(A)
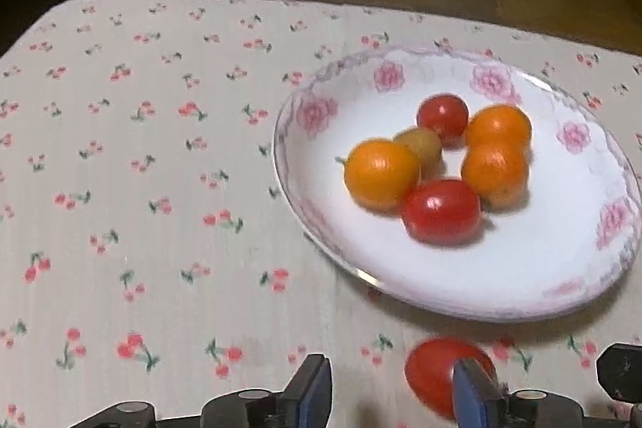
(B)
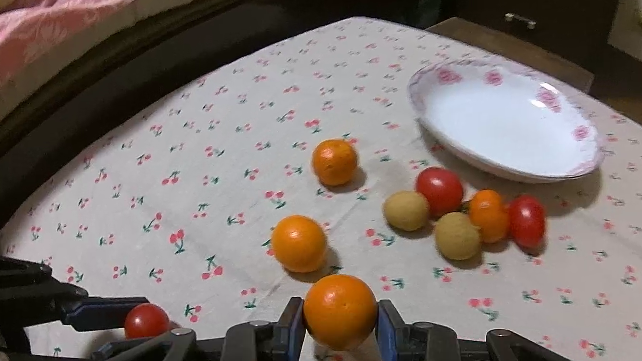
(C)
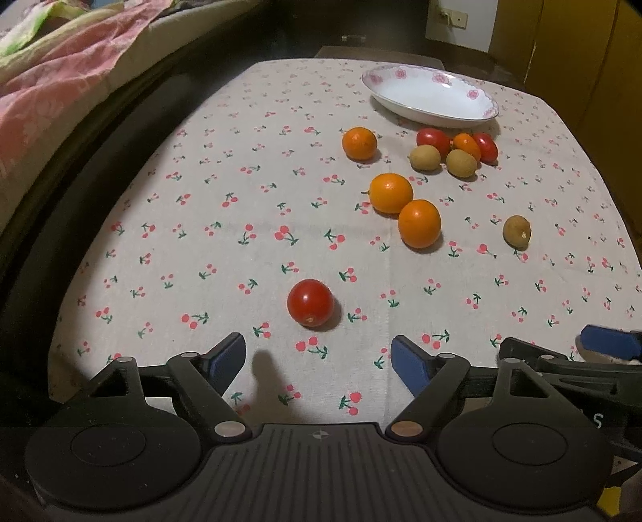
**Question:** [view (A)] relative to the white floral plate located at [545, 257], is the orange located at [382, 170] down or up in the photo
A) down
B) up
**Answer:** B

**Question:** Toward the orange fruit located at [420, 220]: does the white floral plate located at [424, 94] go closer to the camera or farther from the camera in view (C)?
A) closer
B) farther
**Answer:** A

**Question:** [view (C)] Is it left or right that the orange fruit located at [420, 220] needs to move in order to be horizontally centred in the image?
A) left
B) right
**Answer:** A

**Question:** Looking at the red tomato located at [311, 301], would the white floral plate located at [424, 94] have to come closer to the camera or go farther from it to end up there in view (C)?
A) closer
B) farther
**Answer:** A

